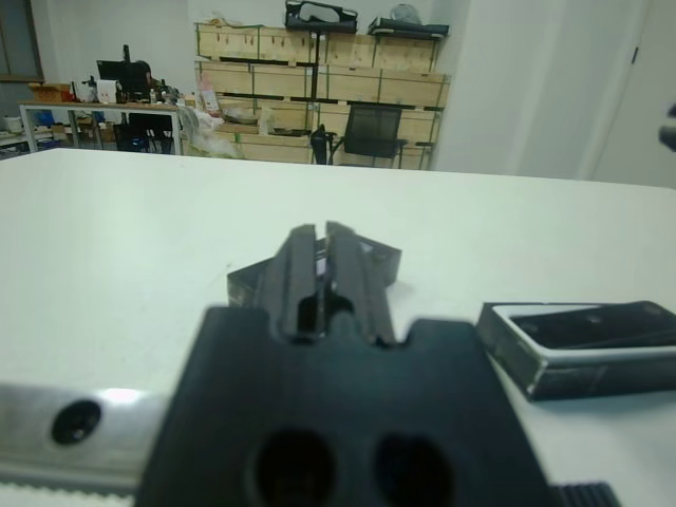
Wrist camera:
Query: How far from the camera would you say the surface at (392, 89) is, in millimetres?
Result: 2357 millimetres.
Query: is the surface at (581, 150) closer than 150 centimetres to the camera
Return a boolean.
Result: False
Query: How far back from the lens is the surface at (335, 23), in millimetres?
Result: 2229 millimetres.
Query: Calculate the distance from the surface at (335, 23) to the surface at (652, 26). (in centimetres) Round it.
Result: 209 centimetres.
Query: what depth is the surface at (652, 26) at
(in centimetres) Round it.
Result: 186 centimetres.
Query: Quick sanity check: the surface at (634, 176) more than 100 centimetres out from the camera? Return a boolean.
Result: True
